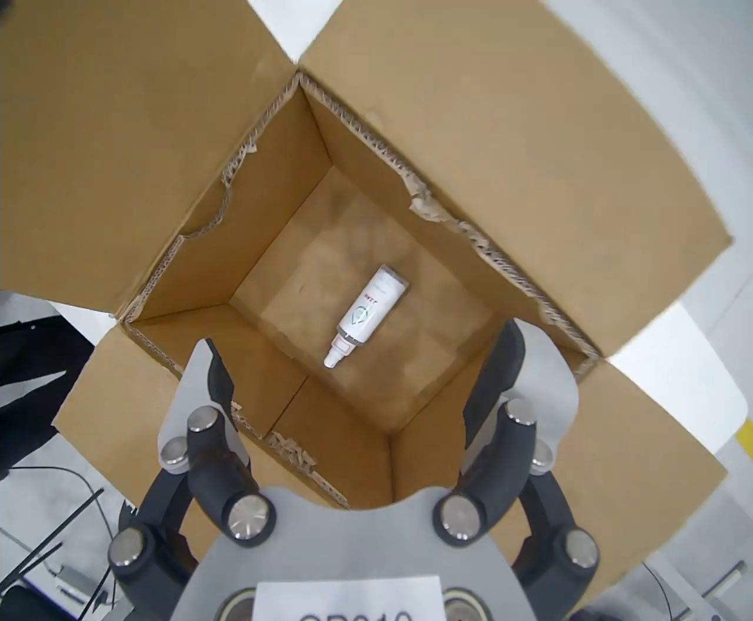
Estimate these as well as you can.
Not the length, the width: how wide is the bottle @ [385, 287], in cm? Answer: Just about 3.7 cm.
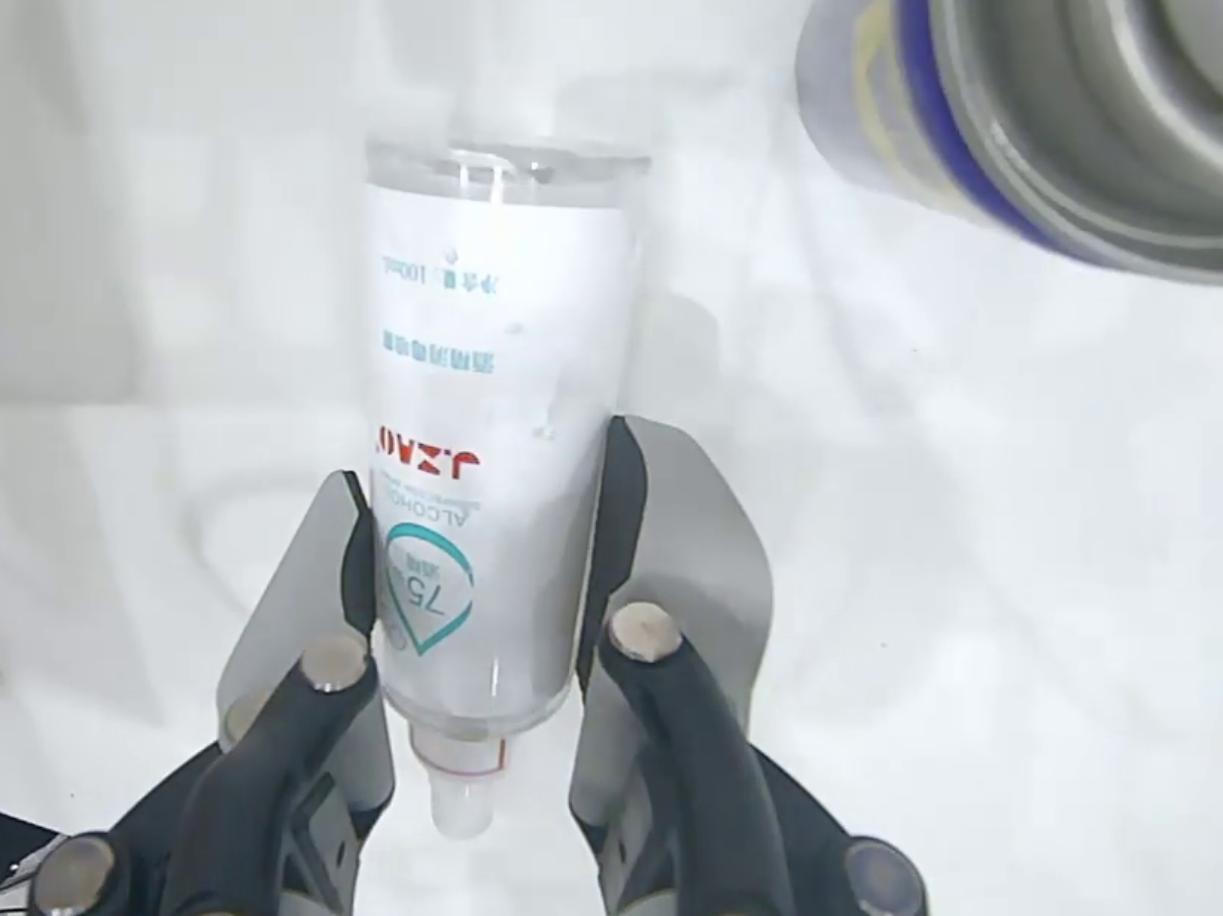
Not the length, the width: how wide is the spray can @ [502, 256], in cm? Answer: Just about 3.3 cm.
